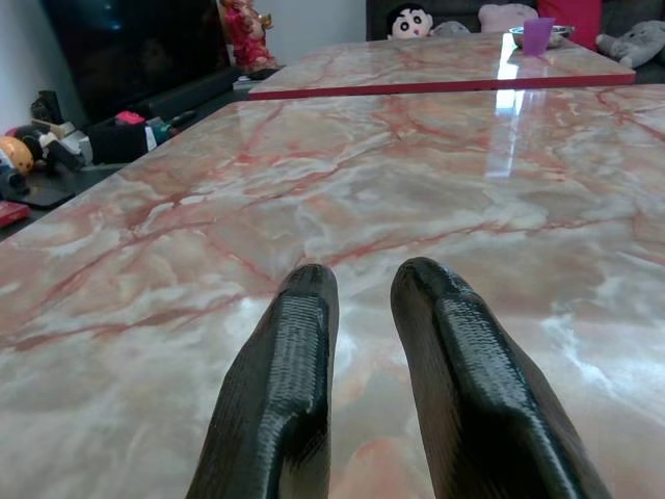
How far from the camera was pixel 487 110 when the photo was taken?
0.689 meters

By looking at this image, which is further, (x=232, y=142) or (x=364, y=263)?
(x=232, y=142)

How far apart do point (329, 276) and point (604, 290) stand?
26.4 cm

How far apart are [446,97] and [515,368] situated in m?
0.818

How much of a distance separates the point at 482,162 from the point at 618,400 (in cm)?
34.0

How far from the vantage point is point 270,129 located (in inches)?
27.95

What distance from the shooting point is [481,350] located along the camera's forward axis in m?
0.064

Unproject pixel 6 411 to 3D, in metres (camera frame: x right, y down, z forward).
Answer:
(-0.190, 0.093, 0.242)

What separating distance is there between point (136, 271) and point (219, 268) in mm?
74

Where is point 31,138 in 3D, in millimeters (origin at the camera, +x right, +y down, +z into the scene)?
(-782, -285, 1076)

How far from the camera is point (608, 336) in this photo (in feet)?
0.823

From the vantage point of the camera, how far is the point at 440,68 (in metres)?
1.023

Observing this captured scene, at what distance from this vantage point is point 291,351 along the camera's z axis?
64mm

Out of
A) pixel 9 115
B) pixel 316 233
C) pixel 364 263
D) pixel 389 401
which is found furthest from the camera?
pixel 9 115

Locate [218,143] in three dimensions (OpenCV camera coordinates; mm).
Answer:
(-186, -167, 666)

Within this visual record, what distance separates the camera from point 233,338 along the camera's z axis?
0.913 ft

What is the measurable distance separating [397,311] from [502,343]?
3.7cm

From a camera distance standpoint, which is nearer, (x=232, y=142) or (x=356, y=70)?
(x=232, y=142)

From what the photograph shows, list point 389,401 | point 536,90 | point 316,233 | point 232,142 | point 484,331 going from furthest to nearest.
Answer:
point 536,90, point 232,142, point 316,233, point 389,401, point 484,331

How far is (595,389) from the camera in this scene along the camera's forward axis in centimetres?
22.1

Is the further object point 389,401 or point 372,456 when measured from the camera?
point 389,401

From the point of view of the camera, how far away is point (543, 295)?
11.28 inches

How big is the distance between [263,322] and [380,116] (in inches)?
27.07
